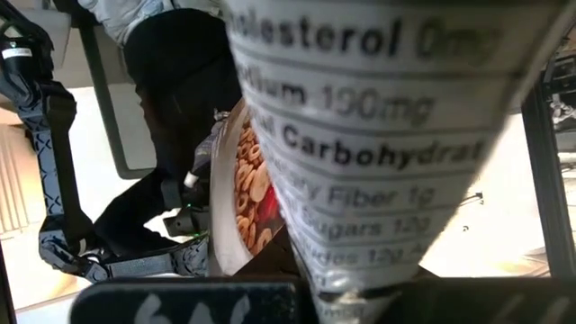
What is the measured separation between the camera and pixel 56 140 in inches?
21.44

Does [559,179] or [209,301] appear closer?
[209,301]

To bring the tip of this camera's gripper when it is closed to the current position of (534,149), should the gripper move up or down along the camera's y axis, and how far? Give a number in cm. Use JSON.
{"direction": "up", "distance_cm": 4.6}

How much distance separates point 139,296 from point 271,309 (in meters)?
0.016

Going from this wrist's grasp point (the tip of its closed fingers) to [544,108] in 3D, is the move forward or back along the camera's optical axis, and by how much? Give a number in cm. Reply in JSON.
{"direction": "forward", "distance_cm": 41.4}

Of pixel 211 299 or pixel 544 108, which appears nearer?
pixel 211 299

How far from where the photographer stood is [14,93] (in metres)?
0.510

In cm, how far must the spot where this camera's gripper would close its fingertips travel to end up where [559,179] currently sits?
59.8

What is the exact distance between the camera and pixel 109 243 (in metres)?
0.630

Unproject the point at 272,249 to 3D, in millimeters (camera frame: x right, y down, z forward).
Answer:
(-4, 20, 69)

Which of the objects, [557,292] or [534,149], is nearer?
[557,292]

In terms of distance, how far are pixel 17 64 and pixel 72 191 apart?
0.804 ft

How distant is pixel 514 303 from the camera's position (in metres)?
0.036

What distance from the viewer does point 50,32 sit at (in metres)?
0.536

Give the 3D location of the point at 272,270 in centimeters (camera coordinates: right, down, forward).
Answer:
(-0.4, 2.2, 6.1)

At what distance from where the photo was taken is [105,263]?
631mm

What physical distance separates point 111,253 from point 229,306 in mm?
738

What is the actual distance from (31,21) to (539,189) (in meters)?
0.930

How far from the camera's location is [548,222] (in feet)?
1.661

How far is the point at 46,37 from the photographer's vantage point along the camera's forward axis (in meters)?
0.537

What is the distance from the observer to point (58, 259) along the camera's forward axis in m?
0.593

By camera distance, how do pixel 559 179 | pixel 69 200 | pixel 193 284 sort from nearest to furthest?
1. pixel 193 284
2. pixel 559 179
3. pixel 69 200

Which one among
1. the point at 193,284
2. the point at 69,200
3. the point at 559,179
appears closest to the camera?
the point at 193,284

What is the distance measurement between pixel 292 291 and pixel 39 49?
0.715m

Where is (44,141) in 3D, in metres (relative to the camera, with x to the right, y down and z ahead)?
(-0.459, -0.043, 0.537)

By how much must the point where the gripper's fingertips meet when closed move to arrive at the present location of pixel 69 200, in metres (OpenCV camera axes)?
(-0.454, 0.052, 0.469)

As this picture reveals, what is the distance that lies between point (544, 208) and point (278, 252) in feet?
2.075
